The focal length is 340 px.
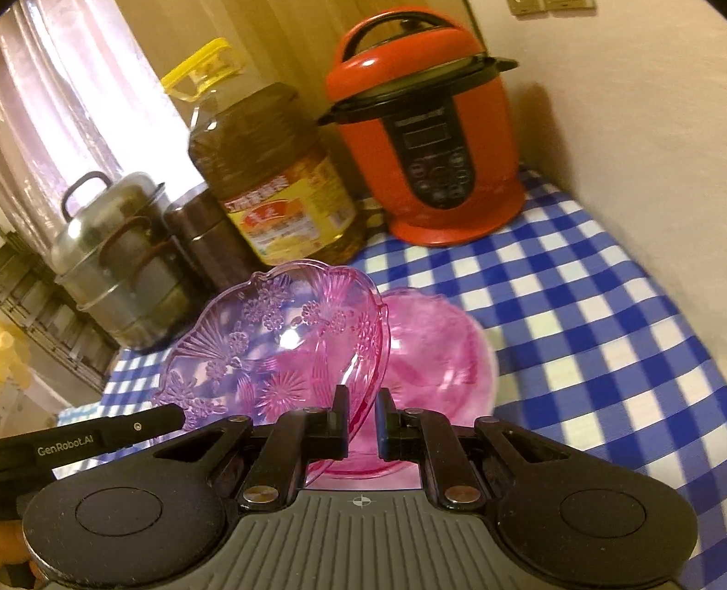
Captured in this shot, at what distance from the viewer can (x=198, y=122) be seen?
0.363 meters

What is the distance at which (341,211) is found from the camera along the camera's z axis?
45.8 cm

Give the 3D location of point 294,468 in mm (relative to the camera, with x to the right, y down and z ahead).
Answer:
(-15, 36, 65)

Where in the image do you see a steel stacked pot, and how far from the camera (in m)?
[118, 266], 0.451 m

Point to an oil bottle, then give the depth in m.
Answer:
(279,179), 0.393 m

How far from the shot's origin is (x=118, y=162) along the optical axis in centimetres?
125.6

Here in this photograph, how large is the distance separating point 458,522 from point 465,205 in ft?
1.224

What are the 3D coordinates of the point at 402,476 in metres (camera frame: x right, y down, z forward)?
(0.023, 0.106, 0.182)

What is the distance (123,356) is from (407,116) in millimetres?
694

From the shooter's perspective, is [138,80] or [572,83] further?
[138,80]

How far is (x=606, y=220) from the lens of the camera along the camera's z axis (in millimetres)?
335

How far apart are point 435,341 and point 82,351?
2411 millimetres

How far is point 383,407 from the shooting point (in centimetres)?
10.6

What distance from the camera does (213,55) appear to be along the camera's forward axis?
30.4 centimetres

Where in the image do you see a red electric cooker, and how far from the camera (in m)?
(431, 147), 0.328 m

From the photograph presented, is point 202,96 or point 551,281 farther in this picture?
point 202,96

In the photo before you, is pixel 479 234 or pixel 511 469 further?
pixel 479 234

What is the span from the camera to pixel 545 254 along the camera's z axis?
1.138 ft

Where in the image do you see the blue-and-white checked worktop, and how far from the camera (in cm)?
[592,317], 26.7 cm

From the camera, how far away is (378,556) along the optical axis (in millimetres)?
41

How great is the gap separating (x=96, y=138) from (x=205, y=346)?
1690mm
